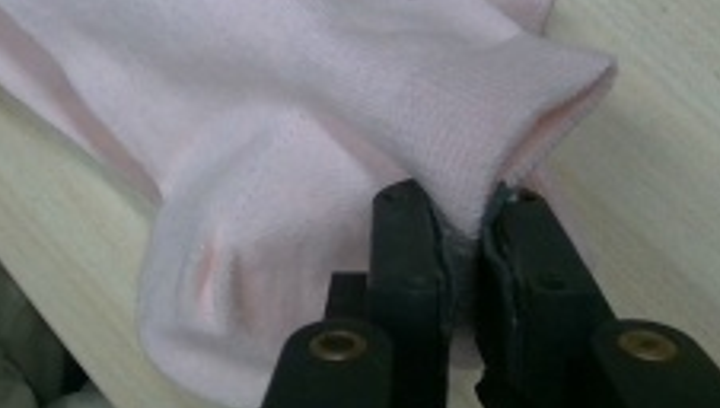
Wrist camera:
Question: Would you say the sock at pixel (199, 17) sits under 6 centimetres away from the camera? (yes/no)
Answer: no

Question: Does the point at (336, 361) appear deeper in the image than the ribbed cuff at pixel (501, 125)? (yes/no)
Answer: no

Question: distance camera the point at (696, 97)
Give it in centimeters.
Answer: 14.4 centimetres

